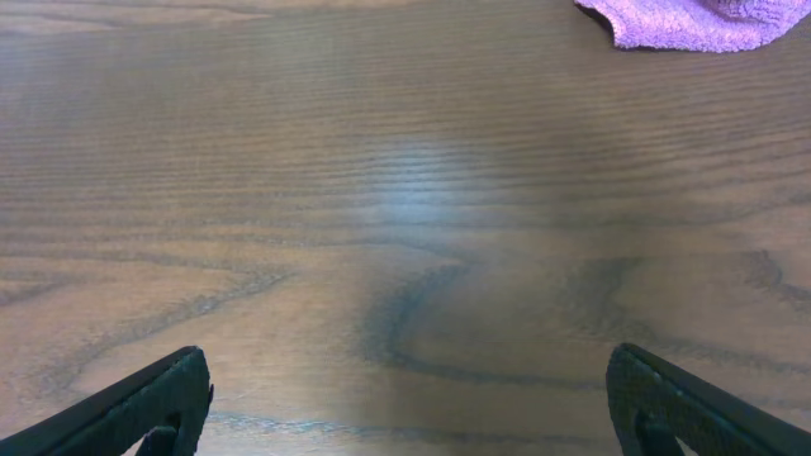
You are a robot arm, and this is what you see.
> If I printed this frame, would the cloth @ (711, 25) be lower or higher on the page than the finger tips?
higher
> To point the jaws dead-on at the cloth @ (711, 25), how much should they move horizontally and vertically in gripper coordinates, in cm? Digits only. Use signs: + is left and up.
-17.1, 7.9
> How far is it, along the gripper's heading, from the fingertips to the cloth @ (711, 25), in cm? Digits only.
18.2
